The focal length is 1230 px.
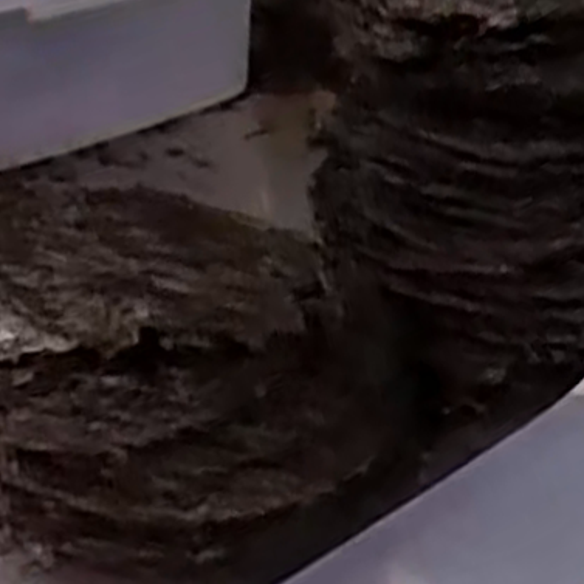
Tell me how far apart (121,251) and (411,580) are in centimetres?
22.0

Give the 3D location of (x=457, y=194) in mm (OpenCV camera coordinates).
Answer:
(88, -52, 651)

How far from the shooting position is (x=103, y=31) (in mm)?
902

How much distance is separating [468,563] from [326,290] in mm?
150

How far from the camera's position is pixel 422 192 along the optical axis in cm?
65.5

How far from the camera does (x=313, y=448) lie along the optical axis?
561mm

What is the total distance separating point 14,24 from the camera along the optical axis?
0.860 m

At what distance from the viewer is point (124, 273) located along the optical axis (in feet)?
2.045

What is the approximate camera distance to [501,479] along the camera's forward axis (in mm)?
632

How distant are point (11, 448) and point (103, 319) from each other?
2.90 inches

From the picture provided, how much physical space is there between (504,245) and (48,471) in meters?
0.267

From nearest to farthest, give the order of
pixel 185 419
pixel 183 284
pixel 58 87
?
1. pixel 185 419
2. pixel 183 284
3. pixel 58 87

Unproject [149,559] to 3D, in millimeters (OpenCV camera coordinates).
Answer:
(-66, 125, 586)

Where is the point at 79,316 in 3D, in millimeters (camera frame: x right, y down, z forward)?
(-99, 12, 592)

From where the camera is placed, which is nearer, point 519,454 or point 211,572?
point 211,572

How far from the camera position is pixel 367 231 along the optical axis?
720 millimetres

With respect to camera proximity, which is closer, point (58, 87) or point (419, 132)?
point (419, 132)

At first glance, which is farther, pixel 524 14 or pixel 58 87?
pixel 58 87

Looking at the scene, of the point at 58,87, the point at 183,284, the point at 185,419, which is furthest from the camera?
the point at 58,87

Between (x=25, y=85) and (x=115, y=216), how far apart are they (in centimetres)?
31.3

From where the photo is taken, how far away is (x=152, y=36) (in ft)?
3.052

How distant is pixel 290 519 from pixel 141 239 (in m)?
0.166

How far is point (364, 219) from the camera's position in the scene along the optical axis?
0.726 metres
